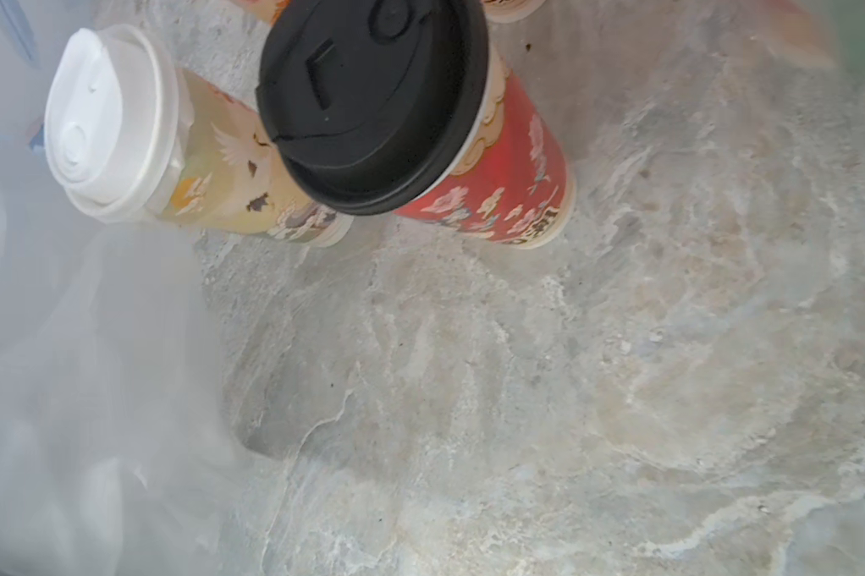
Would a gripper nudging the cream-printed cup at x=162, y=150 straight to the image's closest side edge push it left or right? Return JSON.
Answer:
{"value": "left"}
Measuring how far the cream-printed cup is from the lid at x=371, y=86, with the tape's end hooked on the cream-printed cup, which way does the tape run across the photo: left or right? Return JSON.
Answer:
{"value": "right"}
